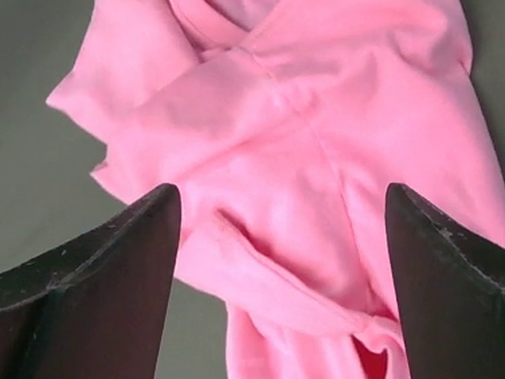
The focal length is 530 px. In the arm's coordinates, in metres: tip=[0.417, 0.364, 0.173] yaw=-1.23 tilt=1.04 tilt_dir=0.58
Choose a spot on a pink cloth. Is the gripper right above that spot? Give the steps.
Pink cloth: at (276, 97)
Where the gripper would land: (381, 191)
Offset right in the picture ≈ -0.052 m
Offset up in the picture ≈ 0.049 m
Picture right, in the arm's axes = (cos(yaw), sin(yaw)) = (cos(-1.23), sin(-1.23)) = (0.334, -0.942)
Picture up, in the arm's axes = (-sin(yaw), cos(yaw)) = (0.942, 0.334)
Move = offset right × picture right + offset up × picture up = -0.052 × (0.334, -0.942) + 0.049 × (0.942, 0.334) = (0.029, 0.065) m
New position = tip + move = (0.417, 0.364) + (0.029, 0.065) = (0.446, 0.429) m
Distance to move = √(0.029² + 0.065²) = 0.071 m
Lined up (within 0.02 m)? 0.071 ≥ 0.02, so no
